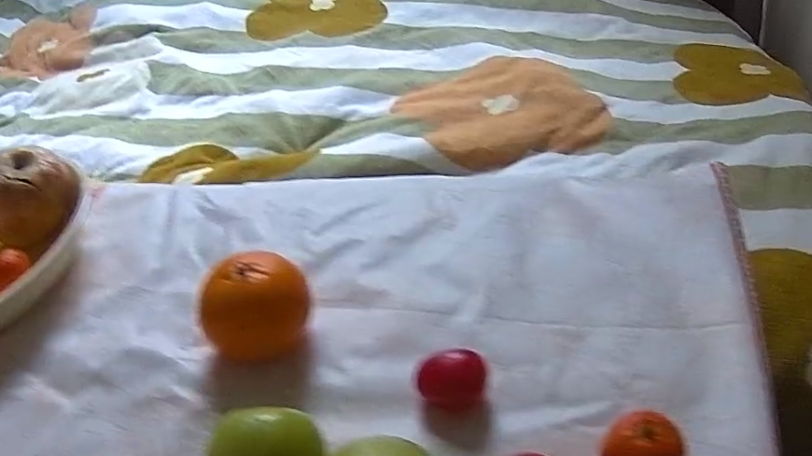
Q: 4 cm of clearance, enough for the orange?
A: No.
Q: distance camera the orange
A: Around 33.5 cm.
